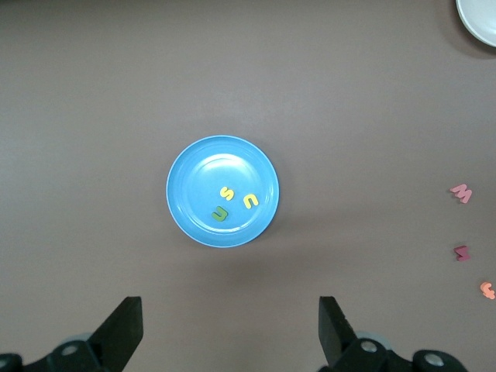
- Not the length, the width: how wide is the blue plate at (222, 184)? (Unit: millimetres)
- Just about 198mm.
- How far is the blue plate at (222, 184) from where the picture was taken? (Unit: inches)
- Somewhere near 21.4in.
